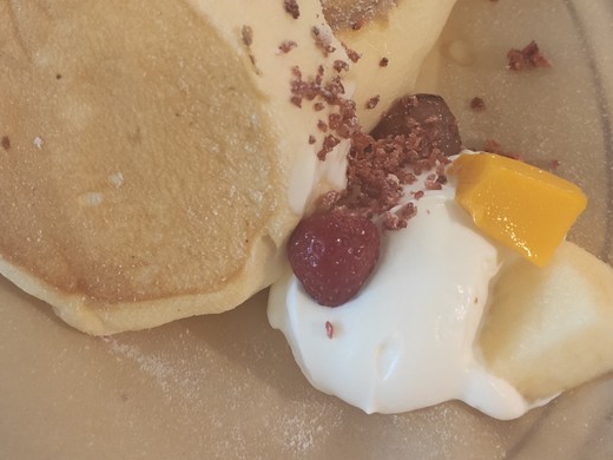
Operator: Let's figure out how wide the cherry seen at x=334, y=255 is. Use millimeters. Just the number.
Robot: 22
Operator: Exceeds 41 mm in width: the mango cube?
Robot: no
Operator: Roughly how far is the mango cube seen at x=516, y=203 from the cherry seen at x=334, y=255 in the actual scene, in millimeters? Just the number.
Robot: 47
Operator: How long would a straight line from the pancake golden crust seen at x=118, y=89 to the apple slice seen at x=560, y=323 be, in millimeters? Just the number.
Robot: 123
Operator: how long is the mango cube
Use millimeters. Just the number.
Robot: 33
